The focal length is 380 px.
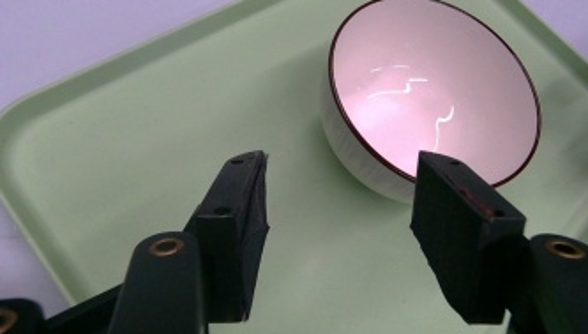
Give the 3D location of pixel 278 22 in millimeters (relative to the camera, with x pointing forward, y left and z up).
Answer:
(265, 11, 101)

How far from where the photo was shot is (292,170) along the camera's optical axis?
22.4 centimetres

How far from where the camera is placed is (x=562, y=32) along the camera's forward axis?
325mm

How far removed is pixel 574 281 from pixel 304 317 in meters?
0.151

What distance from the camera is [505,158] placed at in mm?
188

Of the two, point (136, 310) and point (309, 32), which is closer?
point (136, 310)

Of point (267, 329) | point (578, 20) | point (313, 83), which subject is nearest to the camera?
point (267, 329)

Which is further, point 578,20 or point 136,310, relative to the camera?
point 578,20

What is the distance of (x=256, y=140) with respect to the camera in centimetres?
22.7

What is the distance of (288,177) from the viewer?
222 mm

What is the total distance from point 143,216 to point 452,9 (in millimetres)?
201

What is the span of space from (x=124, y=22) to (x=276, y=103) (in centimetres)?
10.8

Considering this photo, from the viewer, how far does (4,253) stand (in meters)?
0.179

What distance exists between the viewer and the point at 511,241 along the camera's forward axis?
7.2 centimetres

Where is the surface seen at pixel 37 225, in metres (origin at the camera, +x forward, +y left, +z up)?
(0.184, 0.121, -0.028)

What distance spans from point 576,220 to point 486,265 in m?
0.236

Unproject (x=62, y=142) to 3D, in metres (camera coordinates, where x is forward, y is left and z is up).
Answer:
(0.203, 0.121, 0.013)

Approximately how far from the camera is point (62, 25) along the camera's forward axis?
0.231 metres

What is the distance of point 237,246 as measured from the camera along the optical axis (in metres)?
0.075

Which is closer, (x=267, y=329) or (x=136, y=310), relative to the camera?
(x=136, y=310)

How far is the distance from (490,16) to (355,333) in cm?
27.4

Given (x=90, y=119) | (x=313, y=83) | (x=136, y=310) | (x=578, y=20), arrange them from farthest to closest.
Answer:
(x=578, y=20) → (x=313, y=83) → (x=90, y=119) → (x=136, y=310)

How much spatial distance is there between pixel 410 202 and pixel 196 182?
113mm
